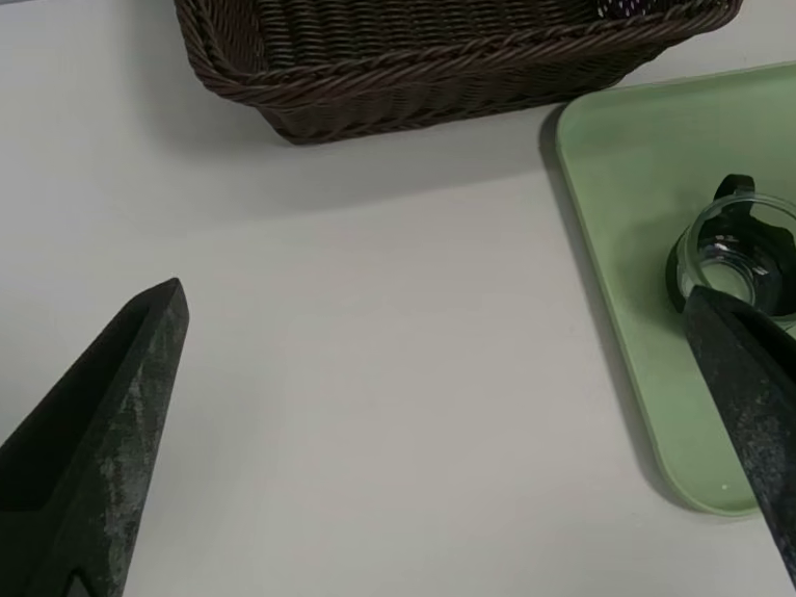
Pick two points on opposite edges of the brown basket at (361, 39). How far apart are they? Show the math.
True size ≈ 26.0 cm
Edges: (186, 45), (671, 45)
Apparent size = 671 - 186 = 485 px
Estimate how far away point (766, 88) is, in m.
0.443
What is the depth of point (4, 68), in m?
0.462
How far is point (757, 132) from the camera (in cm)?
43.2
